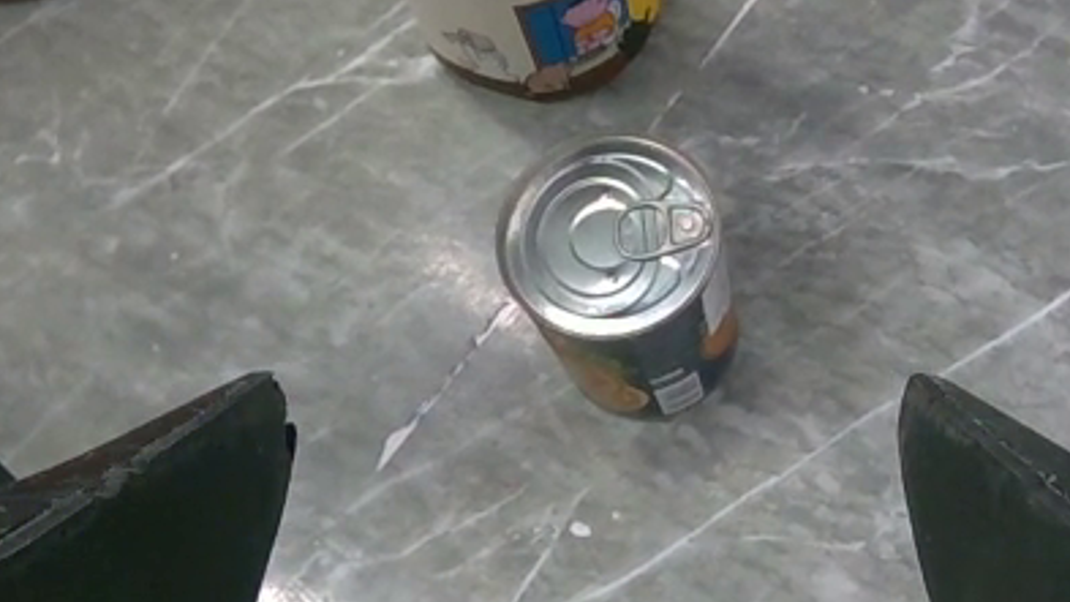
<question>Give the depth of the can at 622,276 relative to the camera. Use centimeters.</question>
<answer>34.6 cm or so.</answer>
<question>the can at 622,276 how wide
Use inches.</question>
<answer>About 2.7 in across.</answer>
